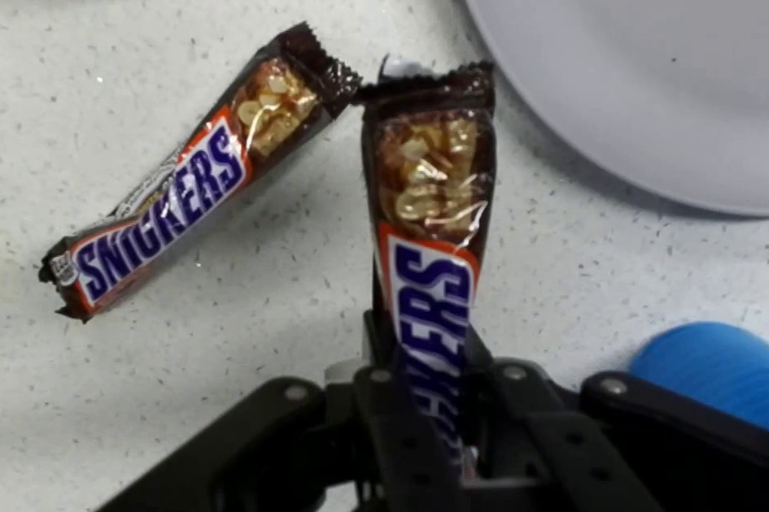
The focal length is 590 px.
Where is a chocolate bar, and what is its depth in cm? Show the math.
Position in the image: (289, 94)
Endpoints: (56, 287), (330, 56)
Size in the image = sqrt((330 - 56)**2 + (287 - 56)**2) = 358 px
Actual size ~ 12.4 cm
Distance from the camera = focal length * actual size / size in the image = 590 * 12.4 / 358 = 20.4 cm
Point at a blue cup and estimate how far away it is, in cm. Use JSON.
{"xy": [709, 360], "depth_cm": 22.6}
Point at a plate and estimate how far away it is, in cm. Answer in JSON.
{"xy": [672, 84], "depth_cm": 20.4}
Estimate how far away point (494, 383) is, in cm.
12.3
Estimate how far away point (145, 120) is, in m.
0.22
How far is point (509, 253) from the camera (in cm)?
23.4
